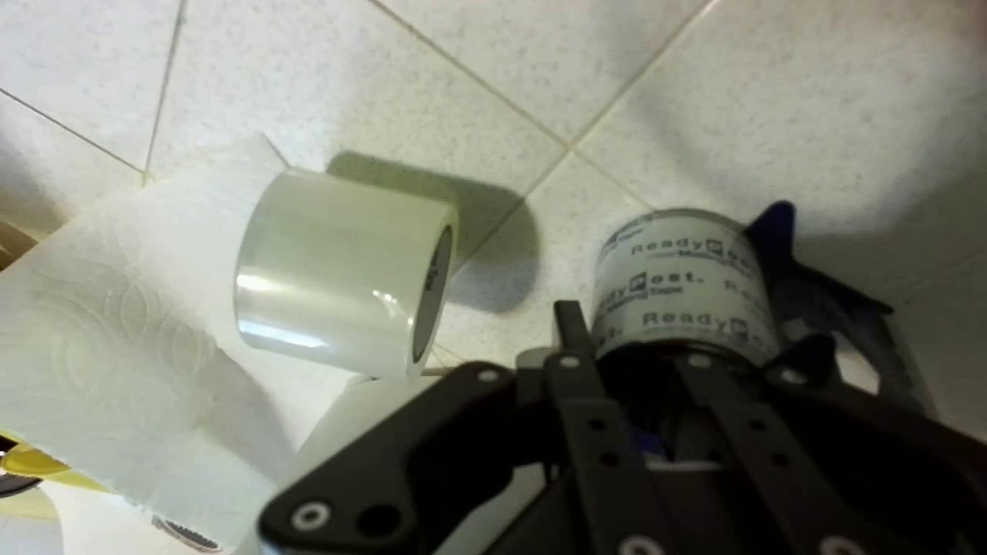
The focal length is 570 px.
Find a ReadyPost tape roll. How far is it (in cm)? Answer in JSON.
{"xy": [348, 249], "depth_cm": 15.2}
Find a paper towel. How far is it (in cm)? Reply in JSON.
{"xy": [173, 411], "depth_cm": 25.6}
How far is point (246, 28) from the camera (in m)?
0.16
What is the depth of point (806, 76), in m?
0.14
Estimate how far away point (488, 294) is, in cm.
21.3
